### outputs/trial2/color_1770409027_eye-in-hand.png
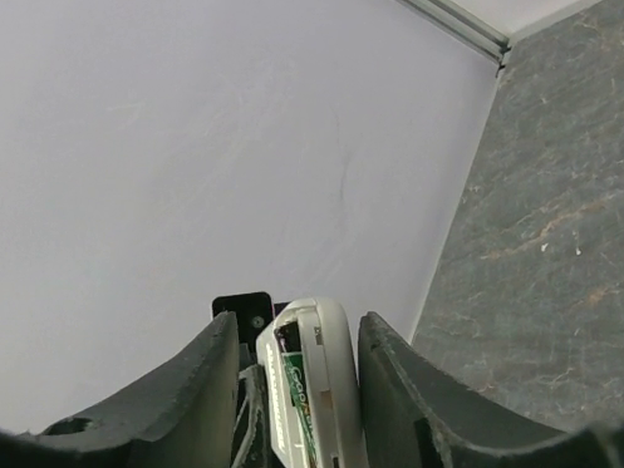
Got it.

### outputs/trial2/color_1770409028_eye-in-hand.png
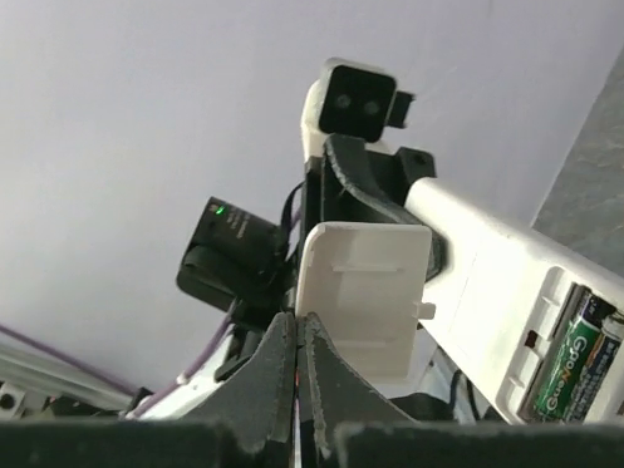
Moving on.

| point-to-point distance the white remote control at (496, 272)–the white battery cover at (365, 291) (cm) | 6 |
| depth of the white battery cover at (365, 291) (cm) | 15 |
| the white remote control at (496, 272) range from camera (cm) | 18 |
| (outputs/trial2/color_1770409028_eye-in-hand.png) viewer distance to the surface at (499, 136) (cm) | 74 |
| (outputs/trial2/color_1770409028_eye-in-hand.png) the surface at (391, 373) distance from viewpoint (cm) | 15 |
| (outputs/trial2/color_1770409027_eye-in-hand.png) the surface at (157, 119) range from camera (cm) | 71 |
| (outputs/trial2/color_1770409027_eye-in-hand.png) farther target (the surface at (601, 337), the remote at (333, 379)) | surface at (601, 337) |
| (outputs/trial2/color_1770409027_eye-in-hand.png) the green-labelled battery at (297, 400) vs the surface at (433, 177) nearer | green-labelled battery at (297, 400) |
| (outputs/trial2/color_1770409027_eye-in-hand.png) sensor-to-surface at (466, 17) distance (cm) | 84 |
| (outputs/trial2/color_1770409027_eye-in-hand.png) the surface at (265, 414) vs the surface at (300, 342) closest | surface at (300, 342) |
